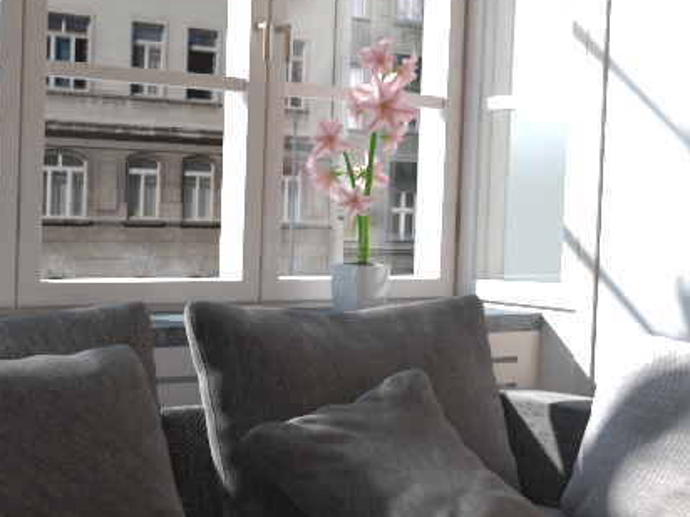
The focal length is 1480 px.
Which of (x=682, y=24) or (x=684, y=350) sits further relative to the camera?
(x=682, y=24)

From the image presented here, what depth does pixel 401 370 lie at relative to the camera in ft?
10.3

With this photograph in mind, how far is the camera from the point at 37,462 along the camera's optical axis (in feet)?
7.84

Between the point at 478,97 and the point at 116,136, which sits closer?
the point at 478,97

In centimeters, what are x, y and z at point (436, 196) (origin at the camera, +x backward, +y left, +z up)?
(-1739, -106, 72)

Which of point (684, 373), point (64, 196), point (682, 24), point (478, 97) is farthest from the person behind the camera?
point (64, 196)

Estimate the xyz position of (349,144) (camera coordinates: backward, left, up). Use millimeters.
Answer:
(-3669, -9, 282)

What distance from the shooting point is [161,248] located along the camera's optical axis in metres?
51.9

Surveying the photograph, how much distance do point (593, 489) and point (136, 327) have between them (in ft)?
3.27

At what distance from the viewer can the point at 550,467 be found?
3414mm

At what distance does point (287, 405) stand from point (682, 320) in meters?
1.17

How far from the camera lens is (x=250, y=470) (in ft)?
9.31

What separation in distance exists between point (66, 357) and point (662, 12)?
6.02 ft

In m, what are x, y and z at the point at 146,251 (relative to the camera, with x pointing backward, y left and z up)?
(-51.87, 7.00, 0.24)

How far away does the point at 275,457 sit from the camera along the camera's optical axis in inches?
108

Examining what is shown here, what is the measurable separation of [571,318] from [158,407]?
4.73ft

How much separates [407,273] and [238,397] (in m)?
55.8

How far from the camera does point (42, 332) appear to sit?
268 centimetres

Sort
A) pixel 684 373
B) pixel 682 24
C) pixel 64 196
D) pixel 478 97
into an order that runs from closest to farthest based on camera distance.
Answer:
pixel 684 373 → pixel 682 24 → pixel 478 97 → pixel 64 196

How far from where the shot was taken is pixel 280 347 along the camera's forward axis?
297 centimetres

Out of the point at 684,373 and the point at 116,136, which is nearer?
the point at 684,373

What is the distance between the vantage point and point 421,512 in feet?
8.87

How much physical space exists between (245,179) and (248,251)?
0.18 m
